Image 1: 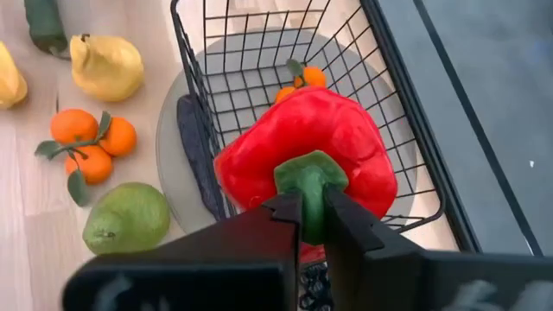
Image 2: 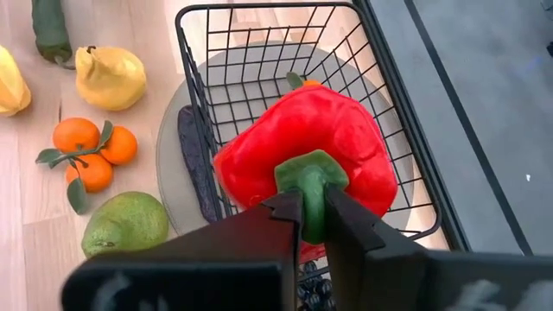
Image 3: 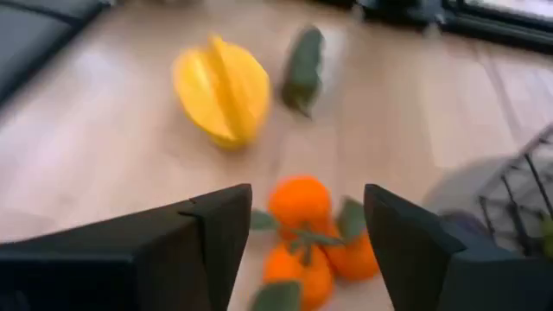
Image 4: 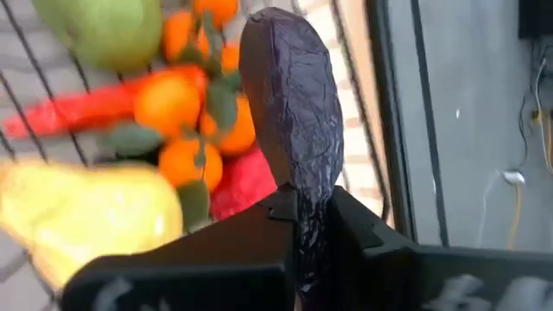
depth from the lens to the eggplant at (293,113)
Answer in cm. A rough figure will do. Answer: 9 cm.
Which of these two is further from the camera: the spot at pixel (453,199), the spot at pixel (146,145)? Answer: The spot at pixel (453,199).
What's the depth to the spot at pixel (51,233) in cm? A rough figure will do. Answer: 12 cm.
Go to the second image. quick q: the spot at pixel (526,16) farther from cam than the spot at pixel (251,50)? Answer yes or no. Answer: Yes.
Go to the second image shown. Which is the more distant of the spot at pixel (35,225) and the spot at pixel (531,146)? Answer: The spot at pixel (531,146).
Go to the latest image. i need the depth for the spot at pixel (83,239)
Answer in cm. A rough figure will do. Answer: 12 cm.
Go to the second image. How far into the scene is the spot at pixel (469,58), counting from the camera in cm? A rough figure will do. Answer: 188 cm.
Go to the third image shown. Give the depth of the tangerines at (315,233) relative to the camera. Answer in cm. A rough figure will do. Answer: 18 cm.
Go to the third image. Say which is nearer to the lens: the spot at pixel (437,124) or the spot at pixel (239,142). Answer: The spot at pixel (239,142).
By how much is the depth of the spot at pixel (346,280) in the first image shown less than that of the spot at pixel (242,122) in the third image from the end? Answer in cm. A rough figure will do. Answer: 32 cm.
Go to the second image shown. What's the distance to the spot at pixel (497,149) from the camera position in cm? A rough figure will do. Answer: 171 cm.
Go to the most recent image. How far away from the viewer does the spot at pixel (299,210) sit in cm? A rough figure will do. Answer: 9 cm.
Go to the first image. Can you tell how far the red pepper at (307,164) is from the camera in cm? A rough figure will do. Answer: 11 cm.
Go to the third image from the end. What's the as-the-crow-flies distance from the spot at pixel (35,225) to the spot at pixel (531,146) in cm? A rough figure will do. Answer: 243 cm.
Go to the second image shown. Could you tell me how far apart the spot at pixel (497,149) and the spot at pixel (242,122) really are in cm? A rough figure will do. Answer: 193 cm.
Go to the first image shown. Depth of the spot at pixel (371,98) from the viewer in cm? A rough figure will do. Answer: 45 cm.
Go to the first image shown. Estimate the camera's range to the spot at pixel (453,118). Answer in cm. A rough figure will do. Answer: 164 cm.
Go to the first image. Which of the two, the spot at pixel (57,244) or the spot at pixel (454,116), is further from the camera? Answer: The spot at pixel (454,116).
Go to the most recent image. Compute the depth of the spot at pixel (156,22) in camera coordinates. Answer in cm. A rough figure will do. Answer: 18 cm.
